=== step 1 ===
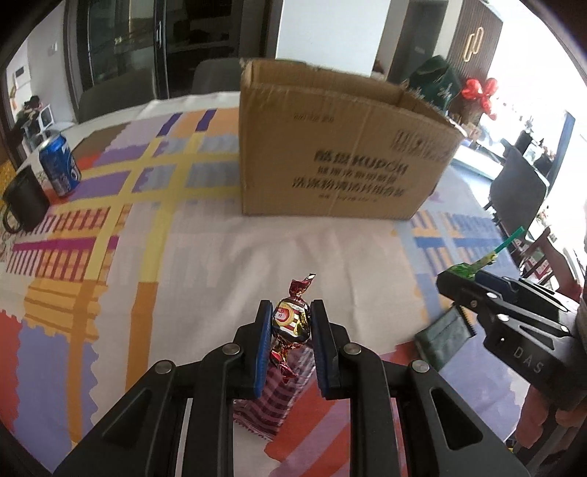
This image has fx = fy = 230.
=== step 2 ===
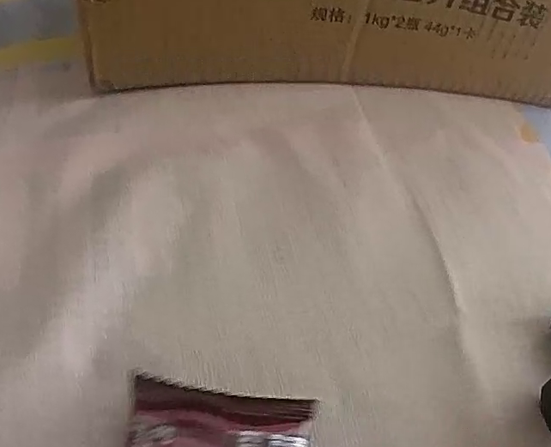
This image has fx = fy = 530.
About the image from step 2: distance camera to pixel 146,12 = 17 cm.
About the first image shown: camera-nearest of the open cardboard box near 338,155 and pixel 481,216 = The open cardboard box near 338,155.
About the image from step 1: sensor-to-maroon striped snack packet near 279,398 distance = 15 cm.
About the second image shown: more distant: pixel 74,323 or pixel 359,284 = Pixel 359,284.
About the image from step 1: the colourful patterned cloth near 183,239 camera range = 22 cm.
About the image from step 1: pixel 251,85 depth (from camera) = 13 cm.
